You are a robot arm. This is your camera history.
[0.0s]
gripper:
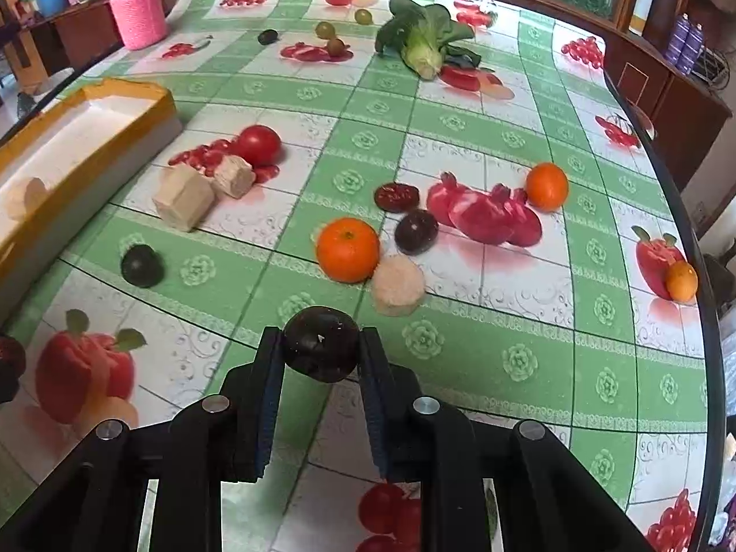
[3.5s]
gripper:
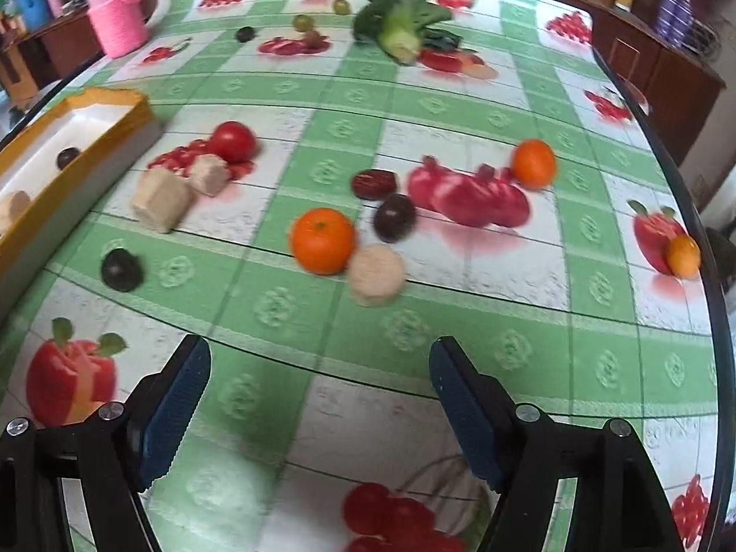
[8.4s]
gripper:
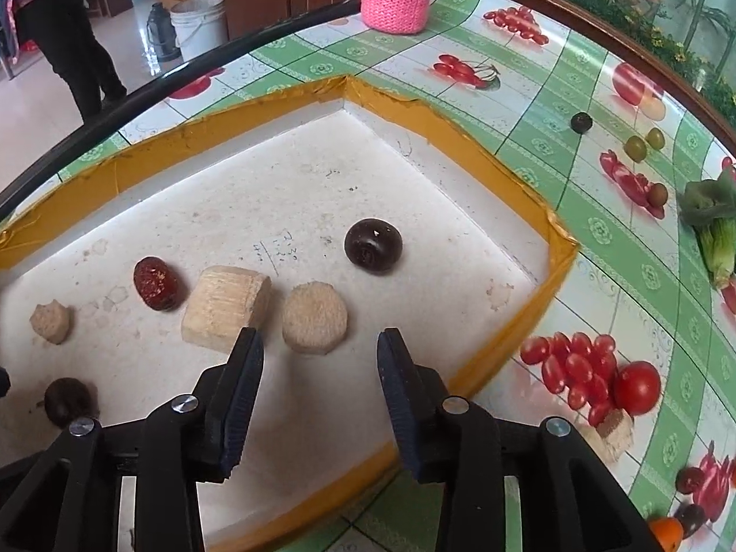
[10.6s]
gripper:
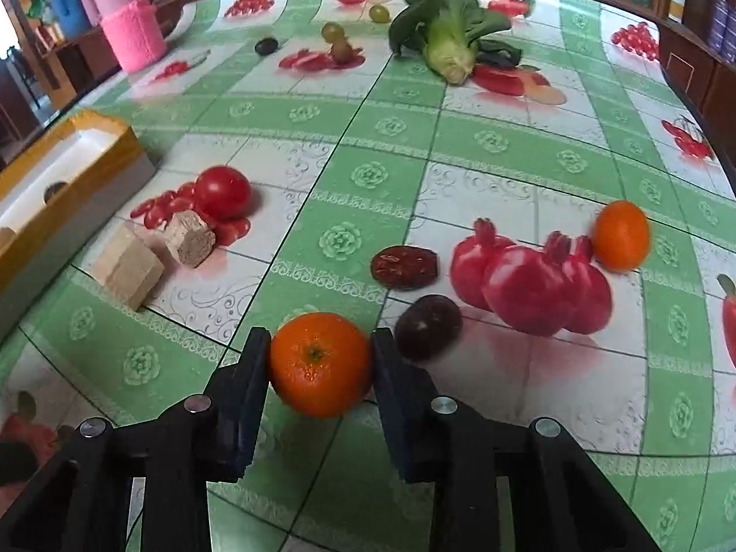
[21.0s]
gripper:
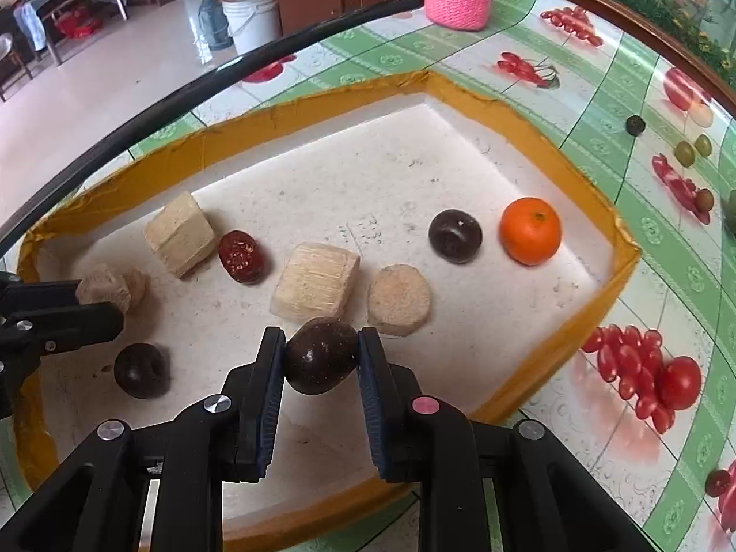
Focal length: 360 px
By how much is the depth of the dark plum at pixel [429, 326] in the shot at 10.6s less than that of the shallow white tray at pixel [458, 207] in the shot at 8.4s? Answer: 75mm.
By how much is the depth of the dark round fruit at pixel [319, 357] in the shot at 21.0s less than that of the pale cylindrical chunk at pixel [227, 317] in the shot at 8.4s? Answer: 22mm.
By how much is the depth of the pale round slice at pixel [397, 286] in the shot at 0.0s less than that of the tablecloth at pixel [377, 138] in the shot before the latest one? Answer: 42mm.
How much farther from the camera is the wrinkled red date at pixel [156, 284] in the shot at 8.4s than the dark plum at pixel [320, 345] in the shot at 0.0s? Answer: 41mm.
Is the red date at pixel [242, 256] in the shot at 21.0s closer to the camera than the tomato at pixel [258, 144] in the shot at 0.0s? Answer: Yes.
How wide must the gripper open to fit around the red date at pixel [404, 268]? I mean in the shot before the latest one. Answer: Approx. 19mm.
